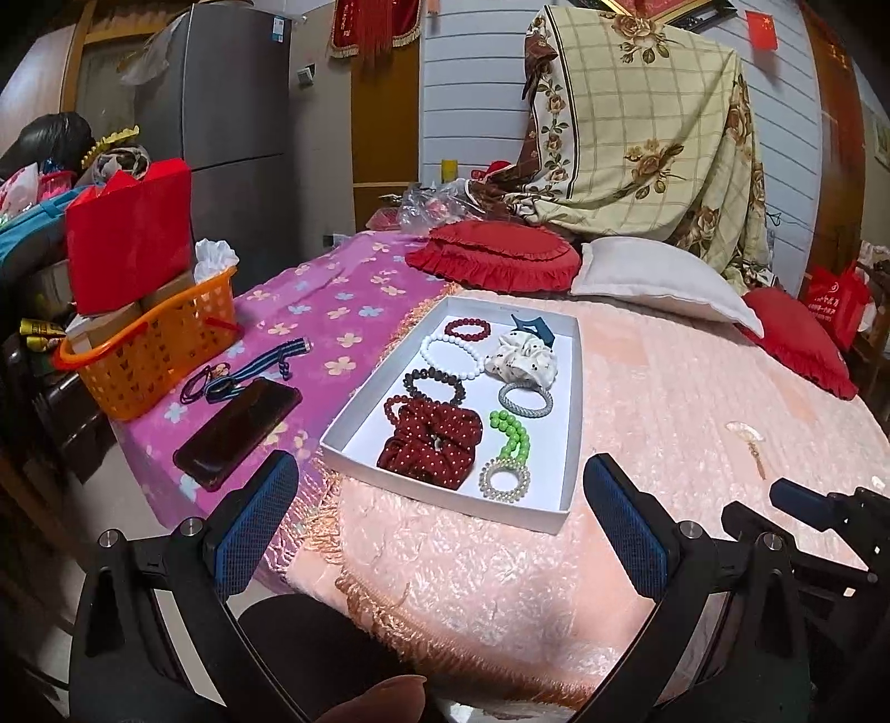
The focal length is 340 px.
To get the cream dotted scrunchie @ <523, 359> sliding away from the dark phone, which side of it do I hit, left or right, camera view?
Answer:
left
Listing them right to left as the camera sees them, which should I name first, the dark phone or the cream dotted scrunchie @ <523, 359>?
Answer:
the cream dotted scrunchie
